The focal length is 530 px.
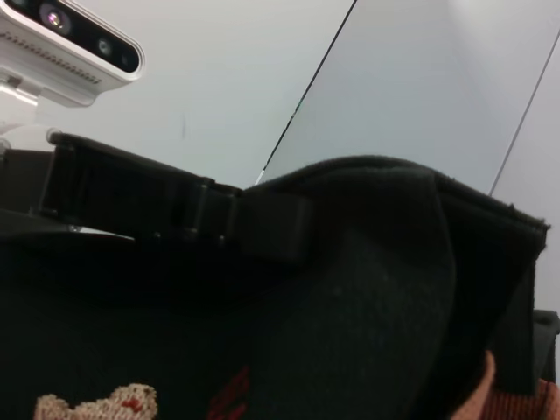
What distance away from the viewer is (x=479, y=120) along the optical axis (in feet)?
2.316

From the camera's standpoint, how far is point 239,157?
0.850 meters

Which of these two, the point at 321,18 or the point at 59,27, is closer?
the point at 59,27

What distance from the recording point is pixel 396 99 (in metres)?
0.811

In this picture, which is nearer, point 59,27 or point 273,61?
point 59,27

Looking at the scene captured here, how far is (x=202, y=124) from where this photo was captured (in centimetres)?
79.8

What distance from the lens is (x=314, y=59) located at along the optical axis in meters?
0.925

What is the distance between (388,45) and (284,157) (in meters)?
0.253

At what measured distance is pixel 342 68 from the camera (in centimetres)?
92.3

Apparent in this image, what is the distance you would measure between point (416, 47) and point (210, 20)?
324 millimetres

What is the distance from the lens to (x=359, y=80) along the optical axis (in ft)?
2.896

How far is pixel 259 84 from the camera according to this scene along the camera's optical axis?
33.66 inches

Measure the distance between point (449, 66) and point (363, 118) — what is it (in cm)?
14.4

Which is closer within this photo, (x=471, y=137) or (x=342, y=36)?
(x=471, y=137)

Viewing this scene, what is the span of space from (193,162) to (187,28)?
191mm

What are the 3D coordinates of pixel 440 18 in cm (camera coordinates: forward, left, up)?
(84.9, -24.6, 30.6)

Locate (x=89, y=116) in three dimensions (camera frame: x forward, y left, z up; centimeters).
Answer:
(69.0, 25.3, 12.2)

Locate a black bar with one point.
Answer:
[263, 223]
